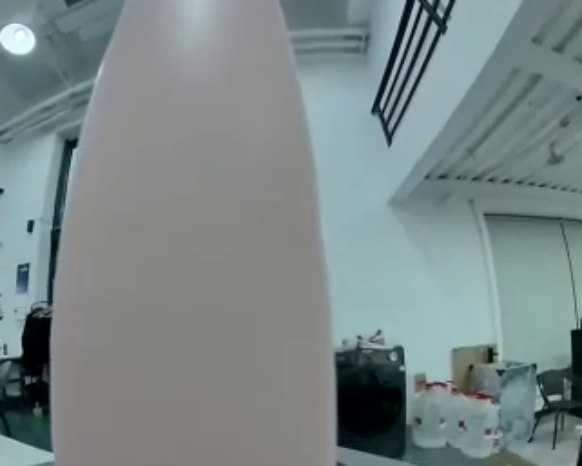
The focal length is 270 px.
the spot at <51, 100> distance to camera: 3.37 m.
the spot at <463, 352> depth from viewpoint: 2.67 m.
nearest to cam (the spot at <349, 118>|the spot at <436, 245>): The spot at <436, 245>.
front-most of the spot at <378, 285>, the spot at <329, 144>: The spot at <378, 285>.
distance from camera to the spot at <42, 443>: 1.33 m.
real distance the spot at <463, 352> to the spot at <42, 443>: 4.40 m.
